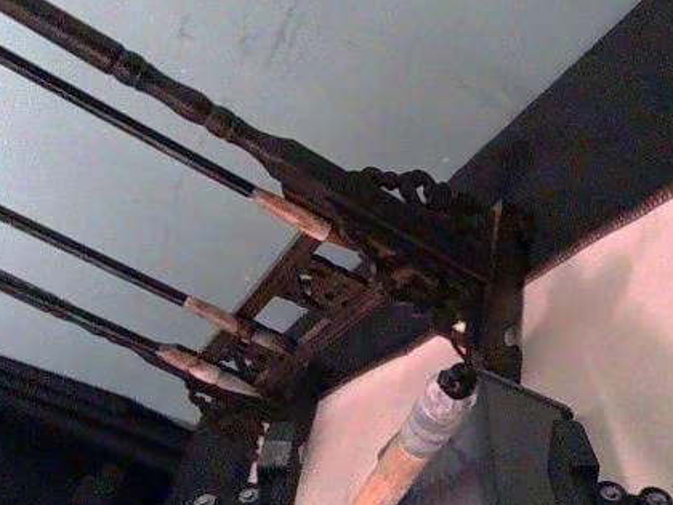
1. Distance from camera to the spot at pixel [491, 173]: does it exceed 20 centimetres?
yep
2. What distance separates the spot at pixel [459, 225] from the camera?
around 30.8 centimetres
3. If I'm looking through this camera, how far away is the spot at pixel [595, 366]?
around 23.2 centimetres
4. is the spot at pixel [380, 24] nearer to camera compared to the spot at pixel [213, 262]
yep
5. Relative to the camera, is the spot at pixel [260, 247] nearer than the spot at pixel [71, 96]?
nope
